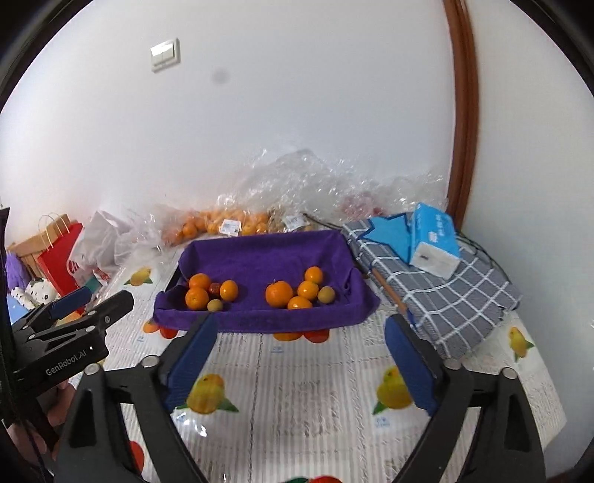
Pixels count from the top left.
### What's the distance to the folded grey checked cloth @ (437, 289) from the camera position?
roughly 13.3 in

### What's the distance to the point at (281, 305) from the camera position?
roughly 13.5 in

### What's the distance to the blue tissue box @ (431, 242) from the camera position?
roughly 13.5 in

